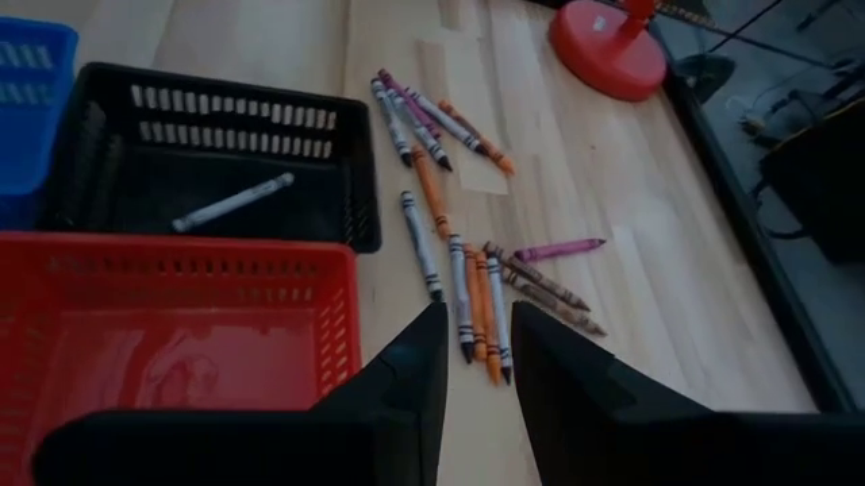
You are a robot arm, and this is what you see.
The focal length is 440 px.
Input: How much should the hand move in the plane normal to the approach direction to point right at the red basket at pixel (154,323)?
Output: Left: 15.8 cm, down: 6.3 cm.
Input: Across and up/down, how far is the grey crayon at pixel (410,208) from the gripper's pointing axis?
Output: Left: 3.0 cm, down: 3.0 cm.
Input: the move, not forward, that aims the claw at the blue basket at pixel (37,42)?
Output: Left: 22.5 cm, up: 7.5 cm.
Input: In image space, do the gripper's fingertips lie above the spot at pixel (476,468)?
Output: Yes.
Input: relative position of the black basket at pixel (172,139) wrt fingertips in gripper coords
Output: Left: 17.8 cm, up: 2.1 cm, forward: 18.4 cm.
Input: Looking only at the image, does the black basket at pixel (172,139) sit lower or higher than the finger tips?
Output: Higher.
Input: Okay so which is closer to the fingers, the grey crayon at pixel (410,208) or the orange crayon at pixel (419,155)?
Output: The grey crayon.
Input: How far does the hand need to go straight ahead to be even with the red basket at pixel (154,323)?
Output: About 10.3 cm.
